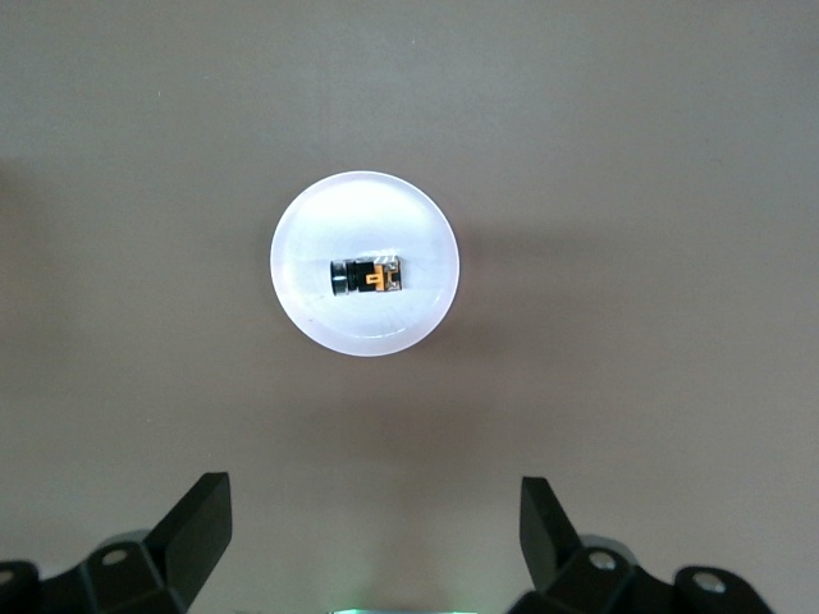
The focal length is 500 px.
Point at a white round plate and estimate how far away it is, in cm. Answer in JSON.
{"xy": [356, 214], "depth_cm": 48.6}
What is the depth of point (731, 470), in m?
0.559
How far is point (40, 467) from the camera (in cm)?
58.1
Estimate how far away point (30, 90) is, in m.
0.461
